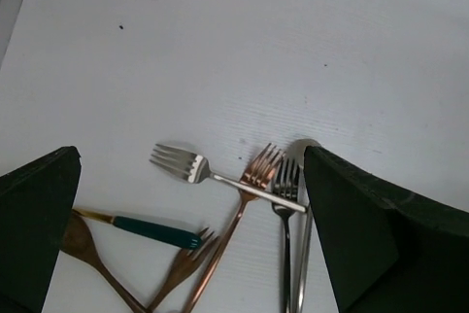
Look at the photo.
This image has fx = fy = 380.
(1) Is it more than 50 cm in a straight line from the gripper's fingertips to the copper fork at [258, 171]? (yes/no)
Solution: No.
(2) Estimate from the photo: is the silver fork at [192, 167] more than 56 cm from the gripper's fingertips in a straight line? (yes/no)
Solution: No.
